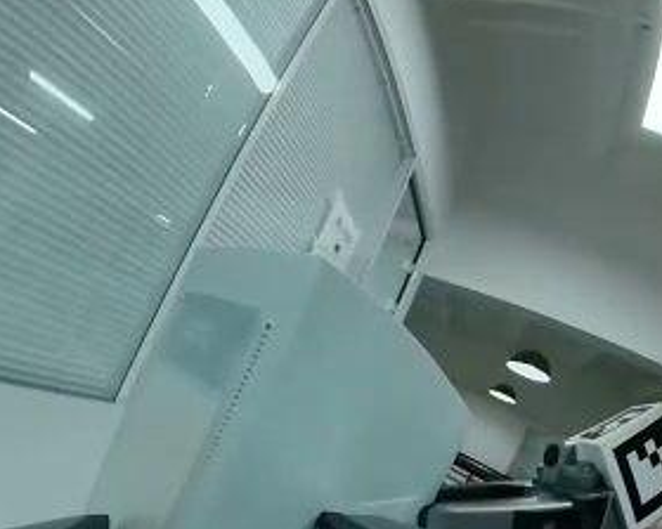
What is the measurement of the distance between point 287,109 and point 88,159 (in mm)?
676

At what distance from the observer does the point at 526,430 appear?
712.7cm

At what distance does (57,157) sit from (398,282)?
100.08 inches

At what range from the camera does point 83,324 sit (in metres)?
0.666

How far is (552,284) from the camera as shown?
9.551 ft

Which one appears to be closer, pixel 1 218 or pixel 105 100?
pixel 1 218

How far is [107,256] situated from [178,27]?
1.846ft

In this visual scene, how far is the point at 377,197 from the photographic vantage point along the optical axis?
1.933m

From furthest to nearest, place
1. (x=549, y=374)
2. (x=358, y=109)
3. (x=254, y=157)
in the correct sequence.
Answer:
(x=549, y=374) > (x=358, y=109) > (x=254, y=157)

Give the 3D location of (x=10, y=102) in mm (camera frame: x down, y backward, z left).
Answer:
(-325, -462, 525)

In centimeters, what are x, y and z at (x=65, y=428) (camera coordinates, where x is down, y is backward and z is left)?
(28.7, -47.9, 47.3)

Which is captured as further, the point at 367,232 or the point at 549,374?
the point at 549,374

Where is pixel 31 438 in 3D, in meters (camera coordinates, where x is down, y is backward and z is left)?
(0.263, -0.387, 0.463)

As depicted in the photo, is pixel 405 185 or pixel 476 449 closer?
pixel 405 185

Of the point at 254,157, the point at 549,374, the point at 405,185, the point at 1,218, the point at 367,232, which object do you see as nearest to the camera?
the point at 1,218

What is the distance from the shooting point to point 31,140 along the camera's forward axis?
1.678 feet

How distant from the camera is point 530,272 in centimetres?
298.8

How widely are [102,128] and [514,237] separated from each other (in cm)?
322.0

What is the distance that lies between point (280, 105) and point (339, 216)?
586 mm

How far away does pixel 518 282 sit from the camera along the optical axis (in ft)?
9.735

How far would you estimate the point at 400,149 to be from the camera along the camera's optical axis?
2068 mm

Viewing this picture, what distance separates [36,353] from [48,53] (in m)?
0.610

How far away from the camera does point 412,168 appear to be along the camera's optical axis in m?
2.236
